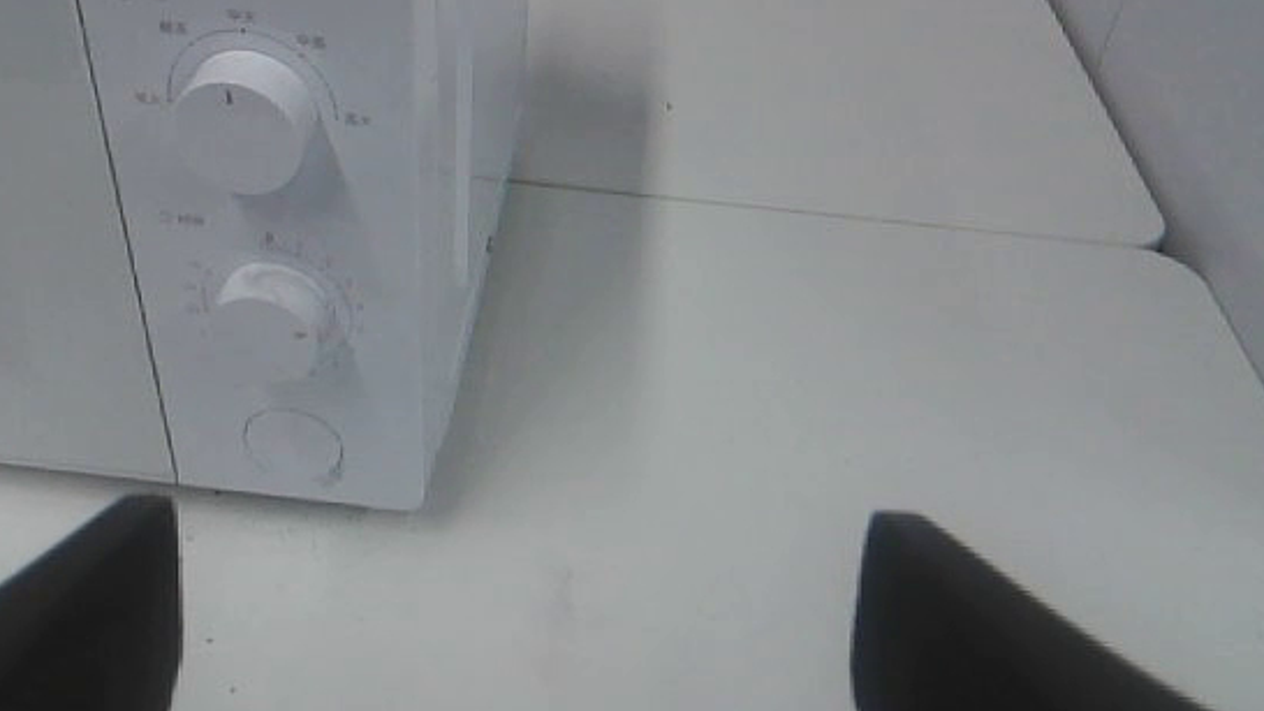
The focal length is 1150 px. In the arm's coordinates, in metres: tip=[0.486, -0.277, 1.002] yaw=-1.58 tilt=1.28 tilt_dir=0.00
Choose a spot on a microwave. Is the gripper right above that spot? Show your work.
Microwave: pixel (156, 45)
Where the gripper would land: below the image
Offset right in the image: about -0.099 m
Offset up in the image: about 0.212 m
Image right, in the arm's axes = (cos(yaw), sin(yaw)) = (cos(-1.58), sin(-1.58)) = (-0.009, -1.000)
Image up, in the arm's axes = (-sin(yaw), cos(yaw)) = (1.000, -0.009)
Move = offset right * image right + offset up * image up = -0.099 * (-0.009, -1.000) + 0.212 * (1.000, -0.009) = (0.213, 0.097) m
Goal = tip + move = (0.486, -0.277) + (0.213, 0.097) = (0.699, -0.180) m
Distance to move = sqrt(0.213^2 + 0.097^2) = 0.234 m
Lined up (within 0.02 m)? 0.234 >= 0.02, so no
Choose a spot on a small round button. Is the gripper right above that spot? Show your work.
Small round button: pixel (290, 441)
Where the gripper would land: below the image
Offset right in the image: about -0.082 m
Offset up in the image: about 0.212 m
Image right, in the arm's axes = (cos(yaw), sin(yaw)) = (cos(-1.58), sin(-1.58)) = (-0.009, -1.000)
Image up, in the arm's axes = (-sin(yaw), cos(yaw)) = (1.000, -0.009)
Move = offset right * image right + offset up * image up = -0.082 * (-0.009, -1.000) + 0.212 * (1.000, -0.009) = (0.213, 0.080) m
Goal = tip + move = (0.486, -0.277) + (0.213, 0.080) = (0.699, -0.197) m
Distance to move = sqrt(0.213^2 + 0.080^2) = 0.228 m
Lined up (within 0.02 m)? 0.228 >= 0.02, so no
